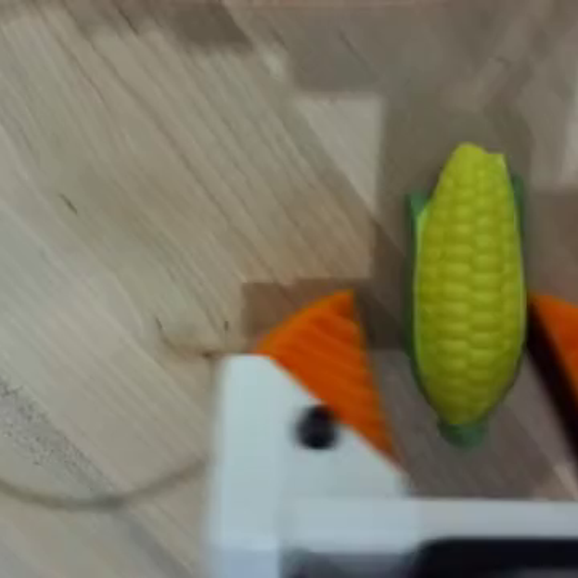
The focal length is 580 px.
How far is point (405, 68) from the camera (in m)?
0.18
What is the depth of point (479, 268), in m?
0.17
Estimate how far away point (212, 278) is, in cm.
19.9
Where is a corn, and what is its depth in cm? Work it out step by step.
Position in the image: (469, 289)
Endpoints: (463, 143), (472, 443)
Size in the image = √((472 - 463)² + (443 - 143)²) = 300 px
Real size ≈ 9.5 cm
Depth = focal length · real size / size in the image = 580 · 9.5 / 300 = 18.4 cm
